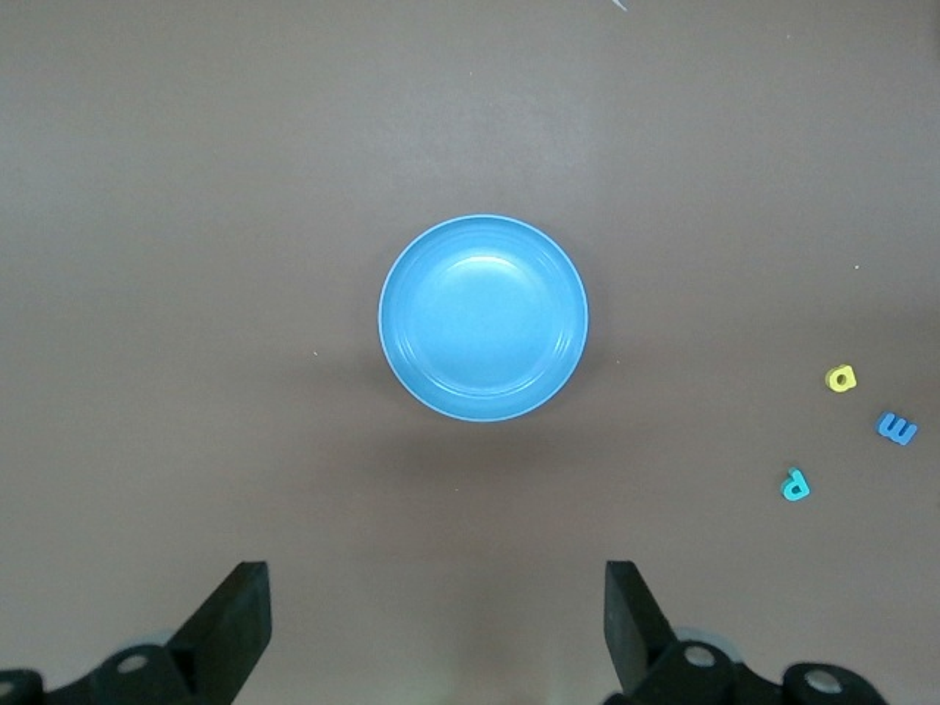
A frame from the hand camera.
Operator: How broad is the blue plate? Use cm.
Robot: 19.7
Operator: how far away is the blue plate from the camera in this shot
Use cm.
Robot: 55.2
